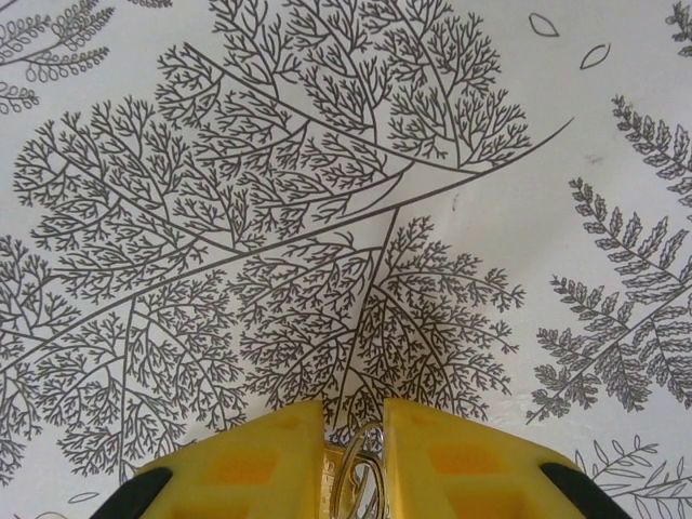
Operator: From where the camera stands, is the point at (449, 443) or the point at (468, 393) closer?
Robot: point at (449, 443)
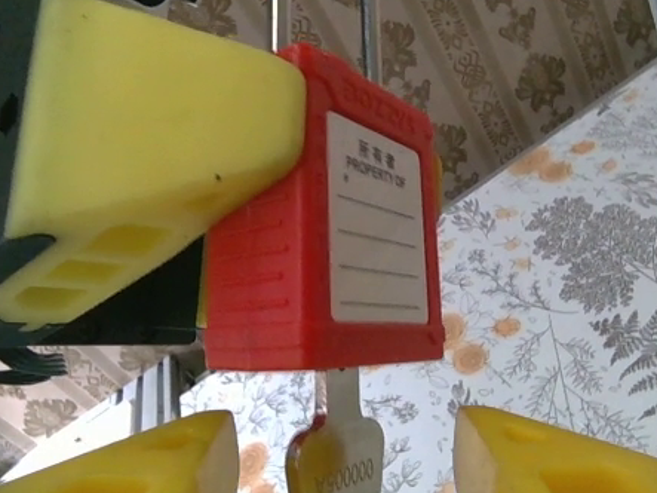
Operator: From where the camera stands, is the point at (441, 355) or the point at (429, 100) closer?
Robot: point at (441, 355)
